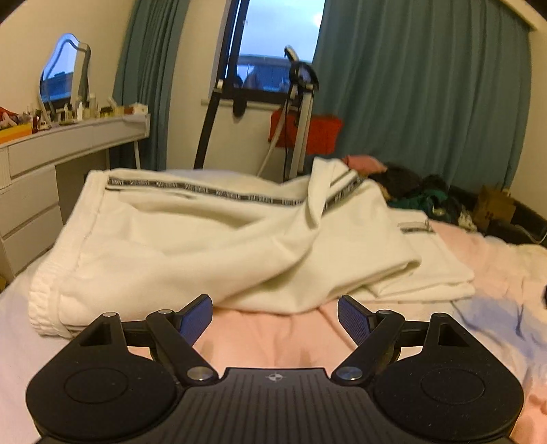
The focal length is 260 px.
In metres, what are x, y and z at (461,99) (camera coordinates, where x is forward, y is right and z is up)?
(1.173, 1.252, 0.931)

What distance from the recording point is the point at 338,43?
3.943ft

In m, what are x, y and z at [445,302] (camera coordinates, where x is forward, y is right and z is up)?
(0.320, 0.262, -0.100)

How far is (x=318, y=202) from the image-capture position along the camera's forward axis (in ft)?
1.094

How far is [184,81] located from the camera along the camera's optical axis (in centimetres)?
150.5

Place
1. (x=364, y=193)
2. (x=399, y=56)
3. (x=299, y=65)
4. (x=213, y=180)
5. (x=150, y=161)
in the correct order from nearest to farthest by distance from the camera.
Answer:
(x=364, y=193) → (x=213, y=180) → (x=299, y=65) → (x=399, y=56) → (x=150, y=161)

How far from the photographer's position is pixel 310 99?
963mm

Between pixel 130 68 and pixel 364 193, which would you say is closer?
pixel 364 193

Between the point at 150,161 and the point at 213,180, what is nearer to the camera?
the point at 213,180

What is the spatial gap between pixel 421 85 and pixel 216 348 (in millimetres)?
1778

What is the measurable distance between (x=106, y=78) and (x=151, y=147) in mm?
706

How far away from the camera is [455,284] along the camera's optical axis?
365 mm

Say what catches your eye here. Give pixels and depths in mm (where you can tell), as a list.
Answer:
- pink bedsheet (273, 337): 247 mm
- white trousers (204, 235)

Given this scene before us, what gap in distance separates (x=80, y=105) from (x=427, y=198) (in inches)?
81.39

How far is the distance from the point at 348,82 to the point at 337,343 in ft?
5.092

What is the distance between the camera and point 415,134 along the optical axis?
54.02 inches

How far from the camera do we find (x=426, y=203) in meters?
1.125

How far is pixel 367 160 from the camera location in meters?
1.366
